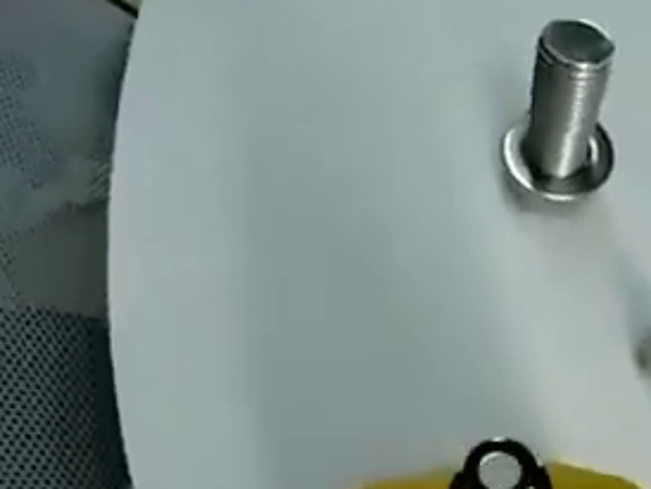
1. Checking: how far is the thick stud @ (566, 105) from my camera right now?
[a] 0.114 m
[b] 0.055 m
[a]
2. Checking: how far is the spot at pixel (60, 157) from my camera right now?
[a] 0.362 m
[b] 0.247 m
[b]
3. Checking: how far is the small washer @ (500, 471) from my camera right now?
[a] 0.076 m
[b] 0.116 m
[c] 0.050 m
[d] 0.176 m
[b]
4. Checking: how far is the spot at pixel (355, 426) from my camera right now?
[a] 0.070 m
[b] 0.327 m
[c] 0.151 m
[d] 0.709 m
[c]
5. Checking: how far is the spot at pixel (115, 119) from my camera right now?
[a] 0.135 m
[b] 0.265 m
[b]
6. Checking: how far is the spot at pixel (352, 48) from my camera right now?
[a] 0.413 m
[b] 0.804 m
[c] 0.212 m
[c]
